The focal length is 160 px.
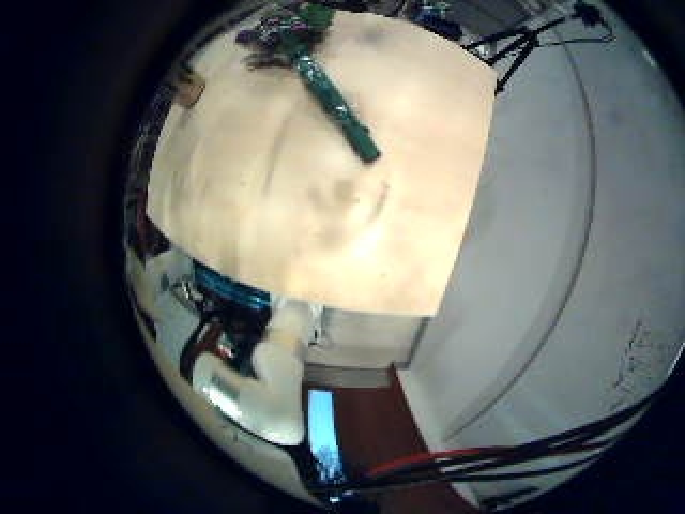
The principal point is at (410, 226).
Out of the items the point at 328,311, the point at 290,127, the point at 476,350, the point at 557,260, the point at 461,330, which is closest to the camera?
the point at 290,127

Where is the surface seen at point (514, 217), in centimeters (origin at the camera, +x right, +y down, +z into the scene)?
(53.1, -4.6, 73.8)

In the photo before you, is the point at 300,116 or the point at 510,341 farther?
the point at 510,341

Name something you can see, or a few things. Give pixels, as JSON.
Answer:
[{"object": "bouquet", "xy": [322, 82]}]

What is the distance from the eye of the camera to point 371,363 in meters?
1.27

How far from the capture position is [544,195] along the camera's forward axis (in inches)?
23.40

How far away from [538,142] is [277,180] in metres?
1.05

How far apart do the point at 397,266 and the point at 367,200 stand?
0.510 ft

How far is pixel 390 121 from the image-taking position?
0.29 m

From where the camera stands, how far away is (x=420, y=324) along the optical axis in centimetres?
135.3

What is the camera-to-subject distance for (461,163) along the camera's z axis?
0.35 m

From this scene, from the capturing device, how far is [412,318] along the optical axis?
1.30 m

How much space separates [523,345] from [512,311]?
16.9 cm

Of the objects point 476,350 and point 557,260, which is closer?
point 557,260

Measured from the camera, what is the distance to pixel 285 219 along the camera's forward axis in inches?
10.15

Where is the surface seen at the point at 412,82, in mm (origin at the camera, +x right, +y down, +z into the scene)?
(1, -320, 280)

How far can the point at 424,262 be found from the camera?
36.6 cm

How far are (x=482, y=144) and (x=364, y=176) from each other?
30.0 cm
